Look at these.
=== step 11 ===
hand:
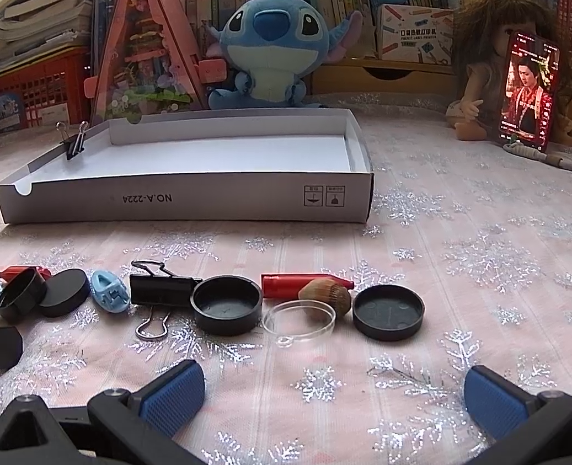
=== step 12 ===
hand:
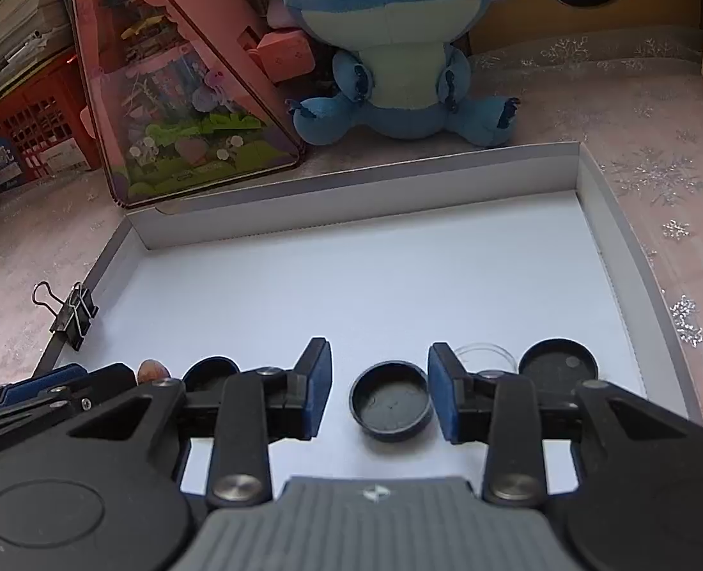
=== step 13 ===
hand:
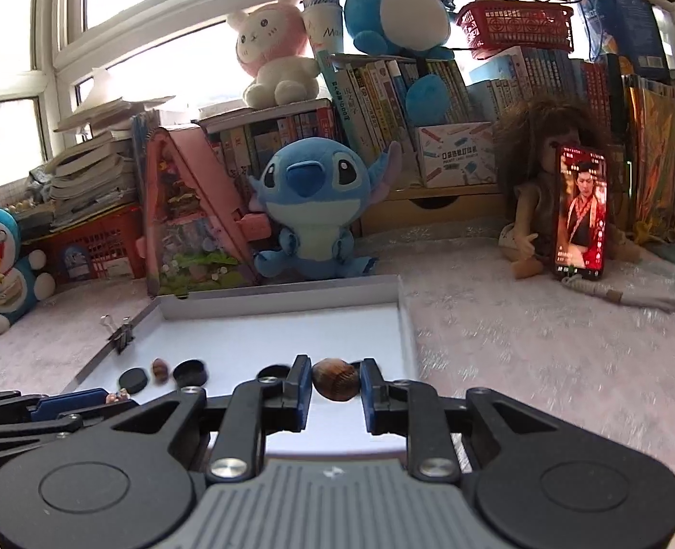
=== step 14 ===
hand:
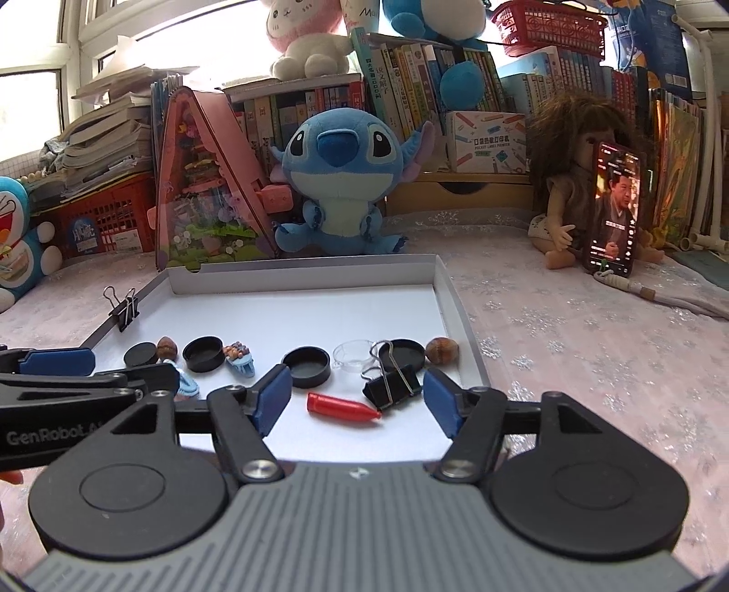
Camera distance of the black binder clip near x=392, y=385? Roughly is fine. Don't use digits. Twenty centimetres
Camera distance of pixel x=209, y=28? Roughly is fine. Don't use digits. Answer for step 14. Fifty-three centimetres
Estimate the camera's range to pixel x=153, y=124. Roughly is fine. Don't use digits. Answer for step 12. Thirty-five centimetres
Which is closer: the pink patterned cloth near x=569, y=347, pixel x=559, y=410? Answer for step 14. Pixel x=559, y=410
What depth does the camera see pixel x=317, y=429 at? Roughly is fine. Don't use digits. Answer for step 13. Twenty-four centimetres
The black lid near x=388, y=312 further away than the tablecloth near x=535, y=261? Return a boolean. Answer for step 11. False
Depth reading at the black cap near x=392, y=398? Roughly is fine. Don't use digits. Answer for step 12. Nineteen centimetres
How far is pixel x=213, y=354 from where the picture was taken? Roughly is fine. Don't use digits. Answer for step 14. Twenty-four centimetres
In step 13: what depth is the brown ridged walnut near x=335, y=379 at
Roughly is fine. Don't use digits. Twelve centimetres
